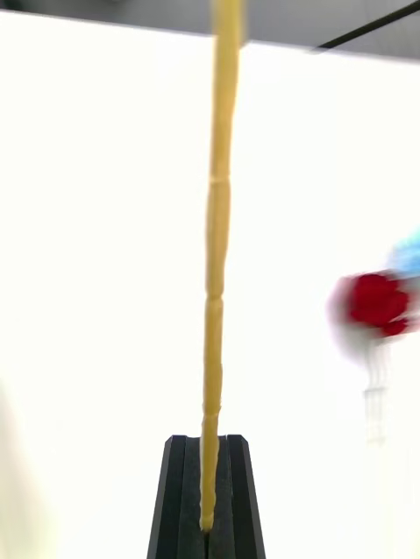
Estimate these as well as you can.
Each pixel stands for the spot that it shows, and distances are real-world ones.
Q: distance between pixel 229,283 and pixel 233,352?
=> Approx. 7.3 centimeters.
So how far away from us is pixel 384,538 in this picture?
=> Approx. 42.7 centimeters.
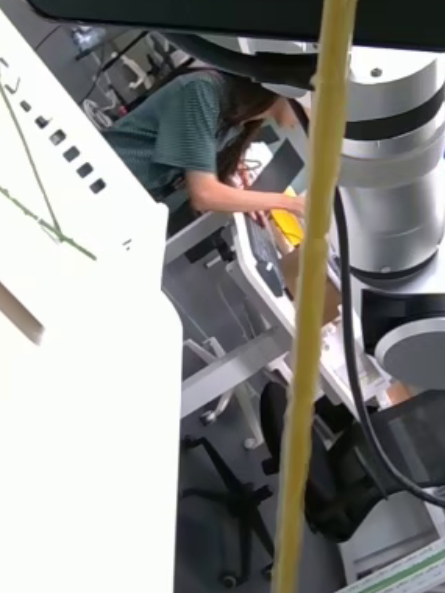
Q: distance between pixel 381,108 and pixel 322,556?
=> Approx. 329.5 centimeters.
So how far away from us is pixel 381,108 in this picture?
=> Approx. 28.0 centimeters.
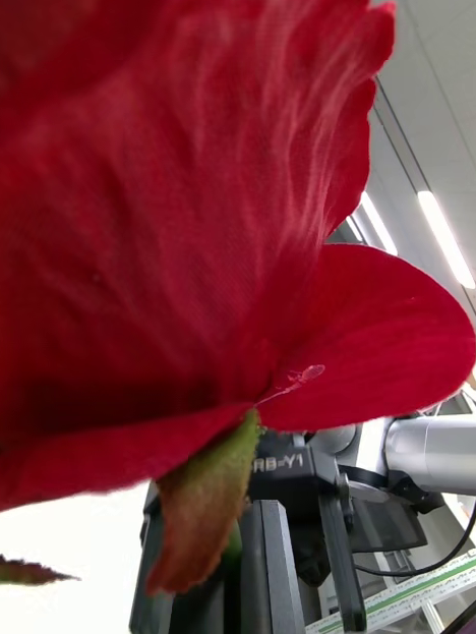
Q: distance between pixel 424,156 and pixel 412,521?
=> Approx. 328.0 centimeters.
So how far away from us is pixel 419,555 in this picture?
=> Approx. 268.2 centimeters.
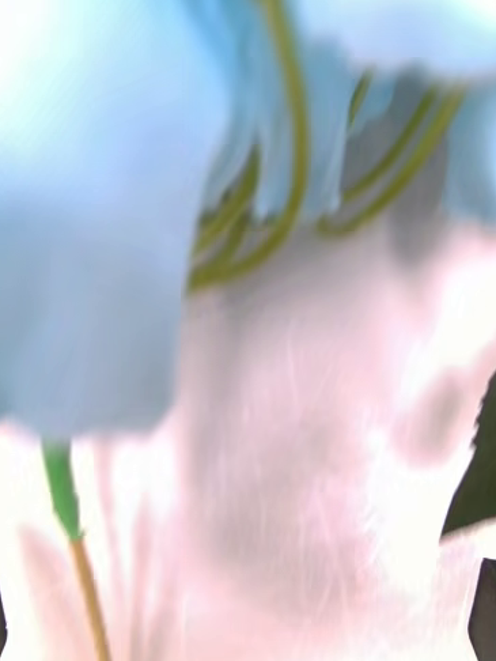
Q: distance between pixel 42,607 and pixel 197,608?
=> Approx. 4.1 centimeters.
So how far away from us is pixel 212,527 in this picture?
=> Approx. 13.1 centimeters.
